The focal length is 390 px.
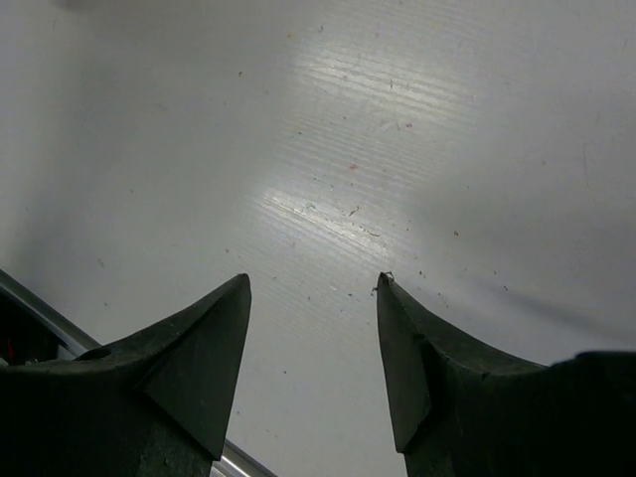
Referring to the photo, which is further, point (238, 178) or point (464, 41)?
point (238, 178)

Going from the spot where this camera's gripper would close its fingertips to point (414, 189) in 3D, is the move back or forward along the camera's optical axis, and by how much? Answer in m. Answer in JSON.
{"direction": "forward", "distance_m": 0.078}

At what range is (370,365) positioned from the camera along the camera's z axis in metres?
0.258

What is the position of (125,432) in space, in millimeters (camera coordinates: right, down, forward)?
(-32, 31, 61)

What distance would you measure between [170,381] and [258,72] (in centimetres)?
23.0

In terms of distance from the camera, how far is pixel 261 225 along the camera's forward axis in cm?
27.7

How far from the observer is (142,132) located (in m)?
0.312

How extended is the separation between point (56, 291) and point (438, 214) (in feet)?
1.290

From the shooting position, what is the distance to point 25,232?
40.7cm

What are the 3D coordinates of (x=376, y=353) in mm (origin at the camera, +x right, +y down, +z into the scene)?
(33, 76, 255)

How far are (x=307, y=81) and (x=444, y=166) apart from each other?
101mm

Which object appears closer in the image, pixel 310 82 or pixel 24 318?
pixel 310 82

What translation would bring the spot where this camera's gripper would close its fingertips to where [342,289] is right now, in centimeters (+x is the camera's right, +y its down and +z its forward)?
(1.6, 1.7, 10.9)

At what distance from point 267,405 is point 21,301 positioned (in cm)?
32.4

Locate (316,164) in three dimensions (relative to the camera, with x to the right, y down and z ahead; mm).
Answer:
(-6, -46, 251)

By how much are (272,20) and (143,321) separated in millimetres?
269

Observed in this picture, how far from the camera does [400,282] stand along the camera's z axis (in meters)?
0.240

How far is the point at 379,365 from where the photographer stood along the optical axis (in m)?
0.255

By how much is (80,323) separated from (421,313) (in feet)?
1.314

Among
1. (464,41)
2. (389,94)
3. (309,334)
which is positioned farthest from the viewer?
(309,334)

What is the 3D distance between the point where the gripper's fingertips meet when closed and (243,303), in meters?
0.027

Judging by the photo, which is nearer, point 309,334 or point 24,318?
point 309,334

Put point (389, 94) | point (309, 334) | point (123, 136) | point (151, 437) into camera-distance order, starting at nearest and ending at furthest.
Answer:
point (151, 437)
point (389, 94)
point (309, 334)
point (123, 136)

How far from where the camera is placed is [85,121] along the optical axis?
33.9cm

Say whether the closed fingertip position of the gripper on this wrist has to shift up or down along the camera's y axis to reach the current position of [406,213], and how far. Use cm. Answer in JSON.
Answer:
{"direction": "up", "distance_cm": 3.2}

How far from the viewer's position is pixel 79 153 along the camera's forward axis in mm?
349

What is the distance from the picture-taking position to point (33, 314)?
0.419 m
